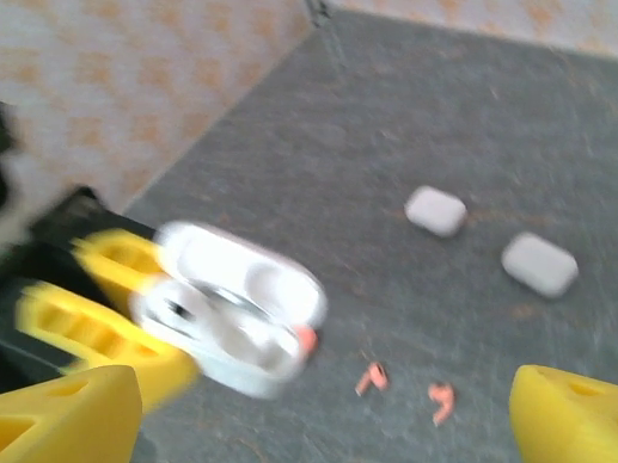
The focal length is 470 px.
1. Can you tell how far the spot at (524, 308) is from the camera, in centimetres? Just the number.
41.9
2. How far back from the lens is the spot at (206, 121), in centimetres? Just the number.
84.5
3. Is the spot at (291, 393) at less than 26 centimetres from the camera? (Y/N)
N
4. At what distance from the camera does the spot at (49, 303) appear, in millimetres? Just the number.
171
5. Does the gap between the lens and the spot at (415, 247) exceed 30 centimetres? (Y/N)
Y
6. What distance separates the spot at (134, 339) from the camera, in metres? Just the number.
0.163
